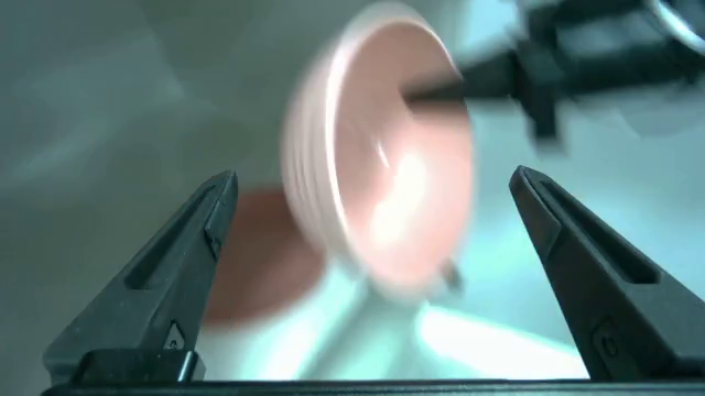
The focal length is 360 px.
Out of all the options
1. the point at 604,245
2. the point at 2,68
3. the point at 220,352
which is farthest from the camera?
the point at 2,68

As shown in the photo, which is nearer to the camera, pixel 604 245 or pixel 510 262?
pixel 604 245

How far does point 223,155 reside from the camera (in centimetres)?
50.3

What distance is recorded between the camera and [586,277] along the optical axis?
3.48 inches

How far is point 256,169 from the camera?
1.584ft

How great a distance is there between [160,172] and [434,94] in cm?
40.0

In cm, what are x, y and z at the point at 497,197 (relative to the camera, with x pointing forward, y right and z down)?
(40.1, 16.2, -0.9)

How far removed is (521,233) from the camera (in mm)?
420

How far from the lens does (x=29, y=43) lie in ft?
1.39

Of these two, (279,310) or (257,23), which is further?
(257,23)

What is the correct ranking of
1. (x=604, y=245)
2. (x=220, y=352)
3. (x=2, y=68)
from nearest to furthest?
(x=604, y=245) < (x=220, y=352) < (x=2, y=68)

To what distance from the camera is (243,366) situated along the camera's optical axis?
11.53 inches

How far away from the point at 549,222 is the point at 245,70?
1.591 ft

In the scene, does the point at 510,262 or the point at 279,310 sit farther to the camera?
the point at 510,262

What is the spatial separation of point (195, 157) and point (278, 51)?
0.18 m

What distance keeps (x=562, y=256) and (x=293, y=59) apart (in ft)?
1.35

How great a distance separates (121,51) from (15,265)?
28.5cm

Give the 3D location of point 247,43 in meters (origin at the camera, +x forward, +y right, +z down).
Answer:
(0.466, -0.138, -0.212)

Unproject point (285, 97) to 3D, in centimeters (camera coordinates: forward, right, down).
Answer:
(48.4, -9.0, -14.6)

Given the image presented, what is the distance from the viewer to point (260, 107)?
525 millimetres

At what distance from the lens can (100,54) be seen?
458 mm

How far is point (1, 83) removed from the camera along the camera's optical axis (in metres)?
0.42

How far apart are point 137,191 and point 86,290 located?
0.468 ft
